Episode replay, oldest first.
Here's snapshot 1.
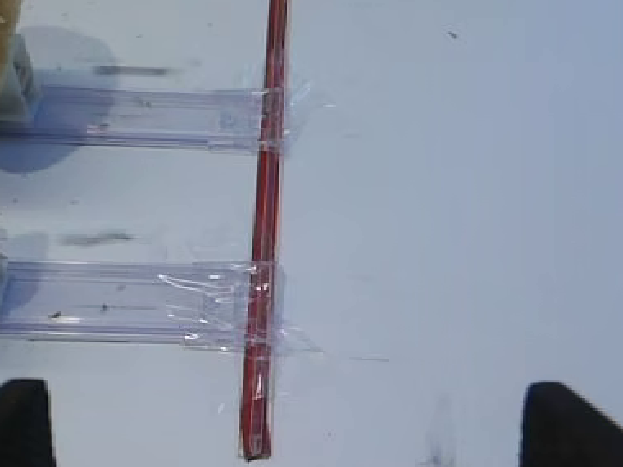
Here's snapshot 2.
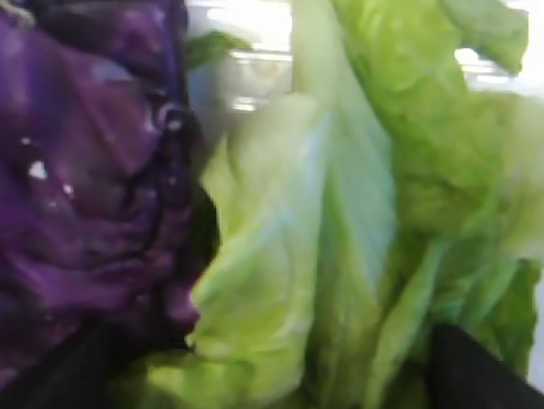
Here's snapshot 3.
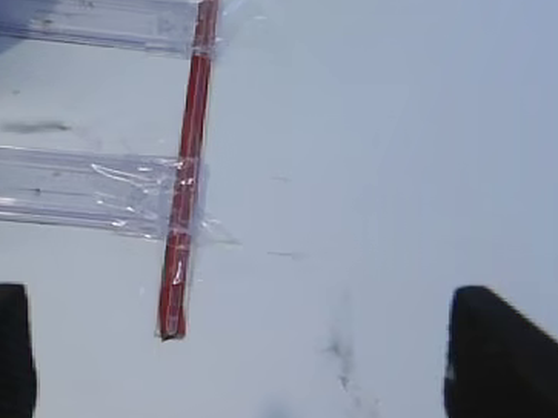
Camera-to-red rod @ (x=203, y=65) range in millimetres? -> 385
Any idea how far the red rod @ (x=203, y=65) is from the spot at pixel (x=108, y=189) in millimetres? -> 90
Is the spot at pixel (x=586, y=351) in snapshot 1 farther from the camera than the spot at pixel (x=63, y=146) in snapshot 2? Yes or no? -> yes
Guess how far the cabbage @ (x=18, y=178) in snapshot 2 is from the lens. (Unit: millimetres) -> 94
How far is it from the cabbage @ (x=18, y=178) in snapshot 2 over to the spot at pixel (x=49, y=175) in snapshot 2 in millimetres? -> 5
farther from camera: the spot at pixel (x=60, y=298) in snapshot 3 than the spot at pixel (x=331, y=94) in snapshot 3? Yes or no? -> no
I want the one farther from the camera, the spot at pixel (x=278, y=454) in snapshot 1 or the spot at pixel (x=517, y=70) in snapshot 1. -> spot at pixel (x=517, y=70) in snapshot 1
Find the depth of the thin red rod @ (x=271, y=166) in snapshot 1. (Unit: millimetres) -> 385
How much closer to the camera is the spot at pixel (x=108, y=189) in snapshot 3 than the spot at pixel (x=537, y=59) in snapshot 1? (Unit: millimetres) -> 101
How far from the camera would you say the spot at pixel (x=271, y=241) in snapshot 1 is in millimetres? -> 357
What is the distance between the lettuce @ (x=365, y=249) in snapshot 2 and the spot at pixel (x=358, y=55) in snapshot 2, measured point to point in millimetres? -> 34
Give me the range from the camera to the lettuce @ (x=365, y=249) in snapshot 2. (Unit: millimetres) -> 100
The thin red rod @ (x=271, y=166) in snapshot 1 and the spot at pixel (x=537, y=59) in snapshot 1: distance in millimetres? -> 164
